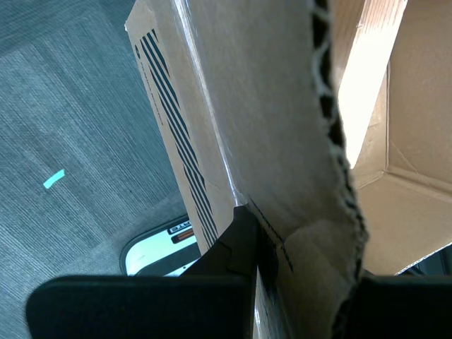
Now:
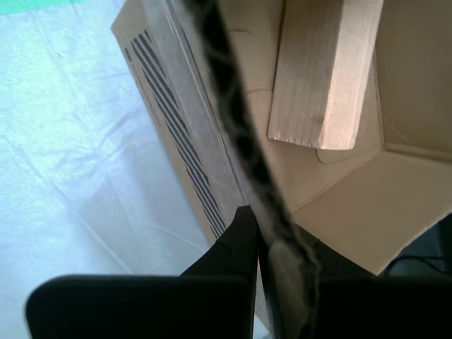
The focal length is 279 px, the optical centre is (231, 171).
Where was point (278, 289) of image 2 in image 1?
on the gripper
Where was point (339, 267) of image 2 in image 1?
on the gripper
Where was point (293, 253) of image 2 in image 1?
on the gripper
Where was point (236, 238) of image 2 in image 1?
on the gripper
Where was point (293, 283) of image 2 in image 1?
on the gripper
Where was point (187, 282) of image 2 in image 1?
on the gripper
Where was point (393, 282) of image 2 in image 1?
on the gripper
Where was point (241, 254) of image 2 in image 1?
on the gripper
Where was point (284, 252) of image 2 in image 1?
on the gripper
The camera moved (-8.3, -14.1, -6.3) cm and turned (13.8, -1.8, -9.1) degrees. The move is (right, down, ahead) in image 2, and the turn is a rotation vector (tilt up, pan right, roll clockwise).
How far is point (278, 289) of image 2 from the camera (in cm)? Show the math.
Match in image 1: it moves with the camera, so can't triangulate
Depth ≈ 7.6 cm
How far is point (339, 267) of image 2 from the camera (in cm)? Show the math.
Match in image 1: it moves with the camera, so can't triangulate
Depth ≈ 6.0 cm
